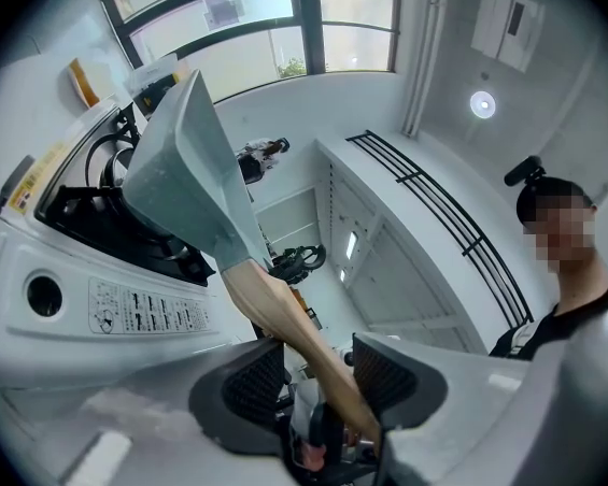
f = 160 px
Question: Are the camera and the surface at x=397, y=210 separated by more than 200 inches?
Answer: No

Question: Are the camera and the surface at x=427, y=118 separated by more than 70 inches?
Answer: Yes

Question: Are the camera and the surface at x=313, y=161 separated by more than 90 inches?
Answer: Yes

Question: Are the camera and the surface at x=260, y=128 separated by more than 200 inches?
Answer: No

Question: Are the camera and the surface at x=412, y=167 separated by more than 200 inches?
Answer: No

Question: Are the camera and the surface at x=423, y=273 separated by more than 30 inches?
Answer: Yes

